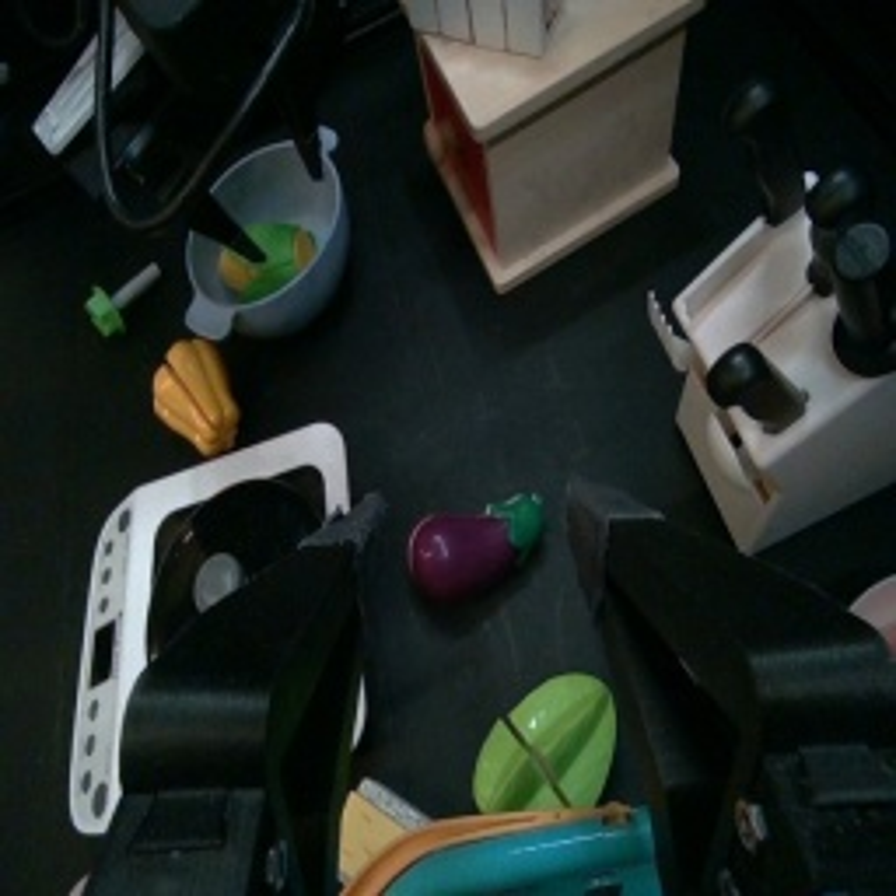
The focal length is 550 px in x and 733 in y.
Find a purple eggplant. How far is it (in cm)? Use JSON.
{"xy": [453, 558], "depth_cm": 30.9}
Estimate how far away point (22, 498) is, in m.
0.440
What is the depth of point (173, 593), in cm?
34.2
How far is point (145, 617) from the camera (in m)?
0.357
